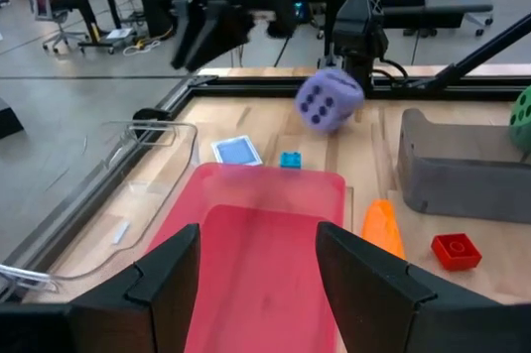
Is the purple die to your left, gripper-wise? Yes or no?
No
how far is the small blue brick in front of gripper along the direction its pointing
Close to 0.376 m.
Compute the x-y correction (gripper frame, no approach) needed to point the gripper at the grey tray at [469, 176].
It's 0.250 m to the right and 0.061 m down in the gripper's frame.
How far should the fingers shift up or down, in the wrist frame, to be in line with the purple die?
Nudge it 0.006 m up.
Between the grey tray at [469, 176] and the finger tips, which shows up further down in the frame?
The finger tips are further down in the frame.
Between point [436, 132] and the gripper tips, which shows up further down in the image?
The gripper tips are further down in the image.
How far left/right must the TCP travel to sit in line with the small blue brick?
Just about 0.080 m to the right.
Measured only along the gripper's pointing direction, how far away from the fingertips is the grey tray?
Roughly 0.232 m ahead of the tips.
